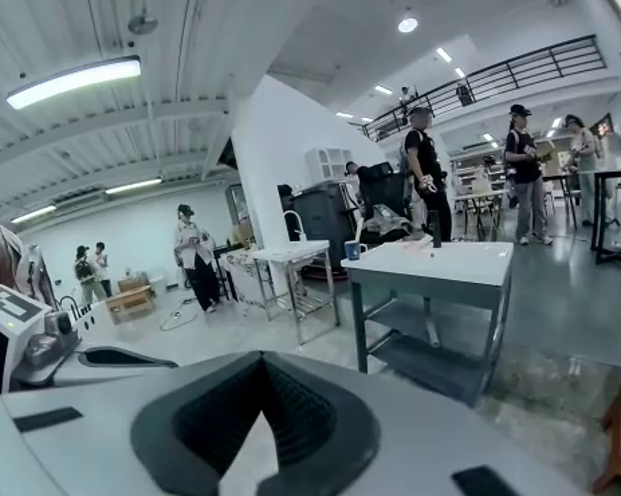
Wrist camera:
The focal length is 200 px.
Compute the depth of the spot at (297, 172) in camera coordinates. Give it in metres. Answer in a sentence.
The depth of the spot at (297, 172) is 3.30 meters.
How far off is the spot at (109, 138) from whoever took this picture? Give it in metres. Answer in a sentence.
The distance from the camera to the spot at (109, 138) comes out to 1.83 meters.
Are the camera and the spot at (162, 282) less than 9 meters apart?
Yes
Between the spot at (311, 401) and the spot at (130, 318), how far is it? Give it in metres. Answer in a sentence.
The spot at (130, 318) and the spot at (311, 401) sit about 4.26 meters from each other.
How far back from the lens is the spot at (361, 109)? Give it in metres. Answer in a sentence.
Relative to the camera, the spot at (361, 109) sits at a depth of 7.20 meters.
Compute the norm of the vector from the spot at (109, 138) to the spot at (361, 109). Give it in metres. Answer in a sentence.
The real-world distance between the spot at (109, 138) and the spot at (361, 109) is approximately 8.18 meters.
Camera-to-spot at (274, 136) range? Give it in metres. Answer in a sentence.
From the viewpoint of this photo, the spot at (274, 136) is 3.07 meters away.
